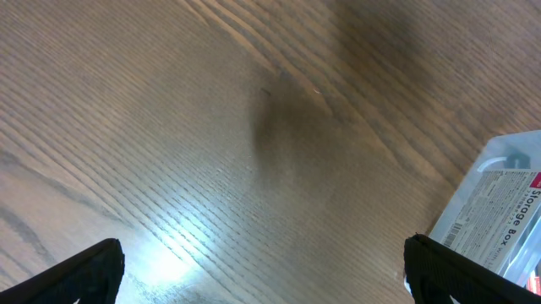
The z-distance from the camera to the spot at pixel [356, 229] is 24.6 cm.
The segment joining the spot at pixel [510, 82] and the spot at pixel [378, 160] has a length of 14.7 cm.
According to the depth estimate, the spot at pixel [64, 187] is 23.5 cm from the camera.
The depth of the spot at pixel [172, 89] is 24.0 cm.
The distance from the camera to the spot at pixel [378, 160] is 24.8 cm.
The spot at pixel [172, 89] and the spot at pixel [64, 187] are 12.6 cm apart.
